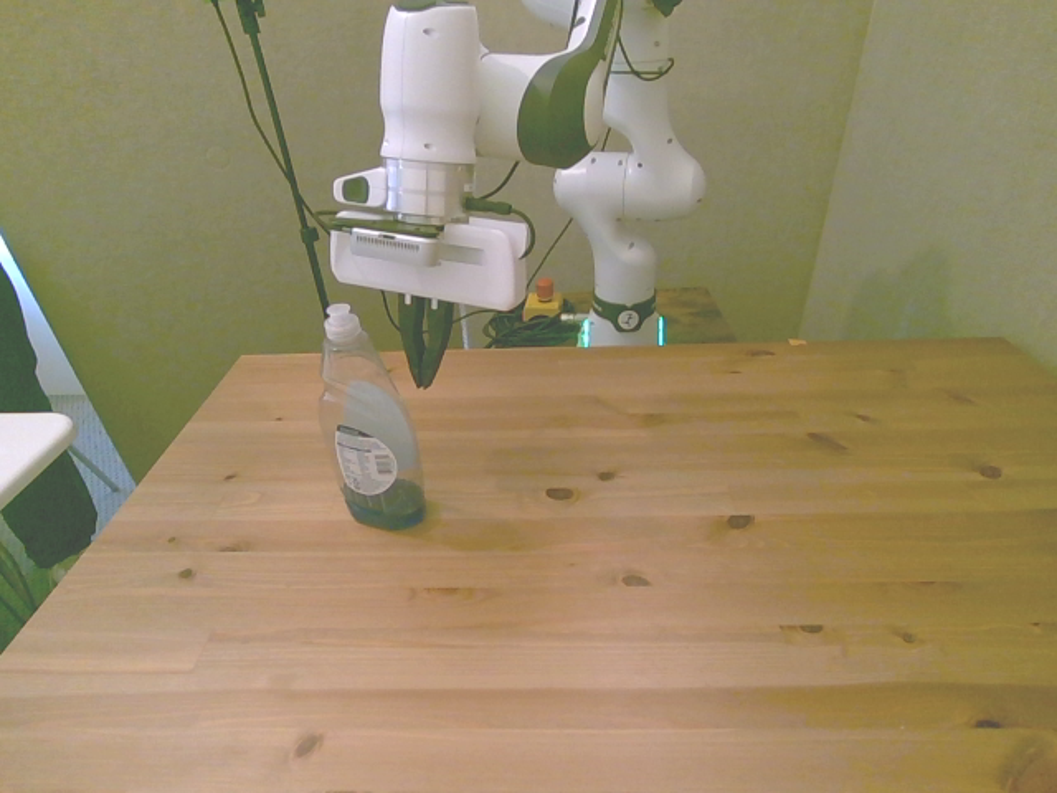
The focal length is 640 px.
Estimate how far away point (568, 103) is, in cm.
56.9
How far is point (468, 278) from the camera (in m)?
0.600
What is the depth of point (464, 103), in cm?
55.0
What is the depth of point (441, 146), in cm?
55.4
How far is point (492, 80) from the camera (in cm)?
58.8
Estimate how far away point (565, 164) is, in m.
0.617
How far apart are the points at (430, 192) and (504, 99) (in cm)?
11.3
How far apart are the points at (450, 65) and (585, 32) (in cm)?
16.3
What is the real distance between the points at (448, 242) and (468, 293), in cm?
5.0
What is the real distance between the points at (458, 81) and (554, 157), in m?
0.111
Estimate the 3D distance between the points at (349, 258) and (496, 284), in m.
0.159
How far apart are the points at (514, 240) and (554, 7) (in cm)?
31.1
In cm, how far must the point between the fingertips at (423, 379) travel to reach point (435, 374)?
1.5
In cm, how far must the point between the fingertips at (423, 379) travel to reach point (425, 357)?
3.2
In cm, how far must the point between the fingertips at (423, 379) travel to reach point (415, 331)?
5.5
